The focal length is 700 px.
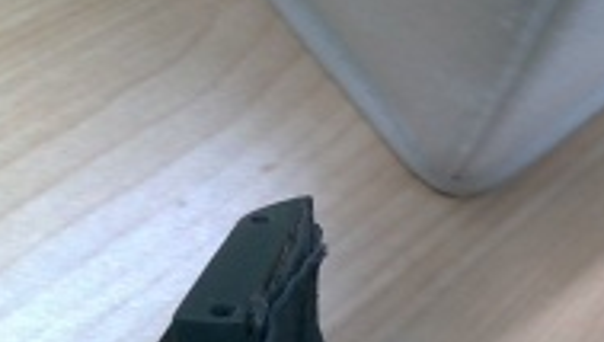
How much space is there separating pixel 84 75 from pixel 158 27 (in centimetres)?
1.9

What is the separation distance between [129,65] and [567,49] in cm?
9.9

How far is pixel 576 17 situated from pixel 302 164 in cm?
7.9

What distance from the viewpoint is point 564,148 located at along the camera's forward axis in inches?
6.10

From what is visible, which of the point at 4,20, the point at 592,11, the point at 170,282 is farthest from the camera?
the point at 4,20

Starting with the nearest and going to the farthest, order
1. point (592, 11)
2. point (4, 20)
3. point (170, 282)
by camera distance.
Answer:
point (592, 11) → point (170, 282) → point (4, 20)

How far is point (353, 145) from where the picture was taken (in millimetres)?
155

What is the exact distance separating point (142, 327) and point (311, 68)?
67 millimetres

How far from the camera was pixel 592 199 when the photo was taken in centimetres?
15.0

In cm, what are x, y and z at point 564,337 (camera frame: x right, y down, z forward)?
(5.6, 3.5, 13.9)

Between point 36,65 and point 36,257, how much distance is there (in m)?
0.042

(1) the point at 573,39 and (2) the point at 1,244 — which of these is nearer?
(1) the point at 573,39

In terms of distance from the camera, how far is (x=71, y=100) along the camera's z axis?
158 millimetres

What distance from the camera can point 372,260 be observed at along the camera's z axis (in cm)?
14.6

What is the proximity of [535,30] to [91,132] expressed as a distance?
0.330 ft

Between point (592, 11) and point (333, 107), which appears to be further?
point (333, 107)

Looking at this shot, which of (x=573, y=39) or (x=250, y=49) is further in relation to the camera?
(x=250, y=49)

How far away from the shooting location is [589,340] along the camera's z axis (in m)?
0.139

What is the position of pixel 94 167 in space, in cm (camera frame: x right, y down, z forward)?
(-4.2, 0.0, 15.3)

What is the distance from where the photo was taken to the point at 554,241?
0.481 ft

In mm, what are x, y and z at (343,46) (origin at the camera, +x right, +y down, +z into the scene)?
(9, -26, 151)

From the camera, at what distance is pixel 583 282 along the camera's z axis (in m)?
0.143

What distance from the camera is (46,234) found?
0.148m
